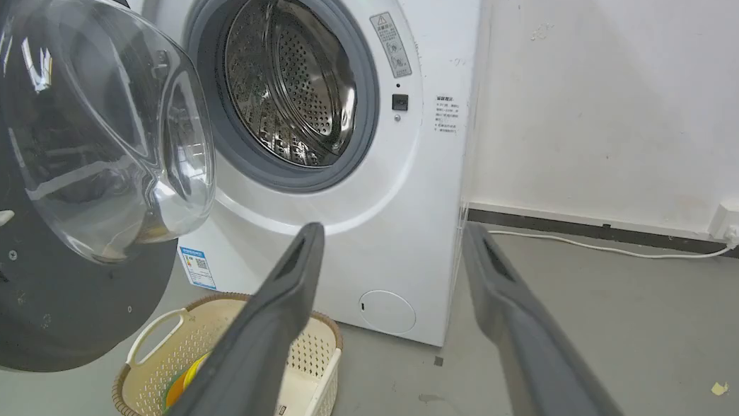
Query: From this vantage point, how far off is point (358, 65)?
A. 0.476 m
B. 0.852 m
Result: A
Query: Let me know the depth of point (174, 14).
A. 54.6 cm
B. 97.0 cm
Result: A
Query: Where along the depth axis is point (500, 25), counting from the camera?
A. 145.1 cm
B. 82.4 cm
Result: B
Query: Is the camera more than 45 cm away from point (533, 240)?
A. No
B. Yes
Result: B
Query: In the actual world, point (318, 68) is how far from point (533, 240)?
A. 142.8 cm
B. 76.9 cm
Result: B
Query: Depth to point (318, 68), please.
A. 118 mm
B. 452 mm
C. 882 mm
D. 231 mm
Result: C
